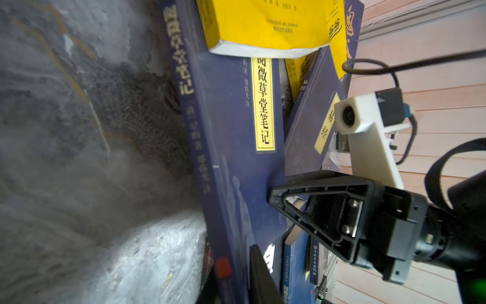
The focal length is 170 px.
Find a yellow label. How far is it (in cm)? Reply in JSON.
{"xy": [324, 131], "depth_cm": 27.3}
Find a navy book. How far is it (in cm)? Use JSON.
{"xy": [228, 89], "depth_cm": 11.4}
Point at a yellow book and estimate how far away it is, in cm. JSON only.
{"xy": [270, 29], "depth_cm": 12.3}
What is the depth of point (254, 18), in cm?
11.0
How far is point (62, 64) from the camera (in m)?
0.07
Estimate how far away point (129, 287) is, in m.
0.10
